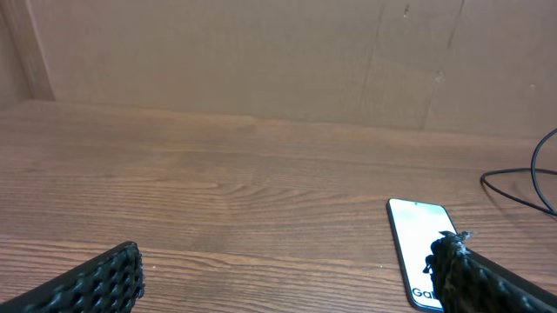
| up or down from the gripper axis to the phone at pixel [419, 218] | down |
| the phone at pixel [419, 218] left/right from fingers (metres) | right: 0.18 |
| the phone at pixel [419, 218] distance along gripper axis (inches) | 9 |
